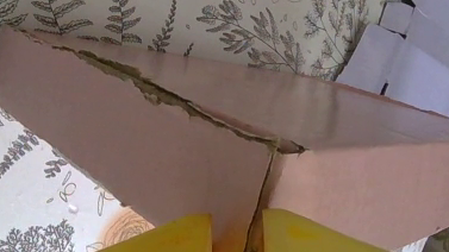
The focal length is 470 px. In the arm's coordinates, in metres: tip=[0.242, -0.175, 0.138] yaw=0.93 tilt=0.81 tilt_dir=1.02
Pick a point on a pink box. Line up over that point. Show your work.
Pink box: pixel (142, 149)
Spot straight below the gripper: (159, 183)
Gap right in the image ~ 0.001 m
Gap up in the image ~ 0.007 m
Image right, in the arm's axes = (cos(yaw), sin(yaw)) = (cos(0.93), sin(0.93)) = (0.598, 0.802)
Image up, in the arm's axes = (-sin(yaw), cos(yaw)) = (-0.802, 0.598)
Move = gap right * image right + gap up * image up = 0.001 * (0.598, 0.802) + 0.007 * (-0.802, 0.598) = (-0.005, 0.005) m
Target = tip + move = (0.242, -0.175) + (-0.005, 0.005) = (0.237, -0.170) m
Distance to move = sqrt((-0.005)**2 + 0.005**2) = 0.007 m
Lined up before the move (within 0.02 m)? 0.007 < 0.02, so yes
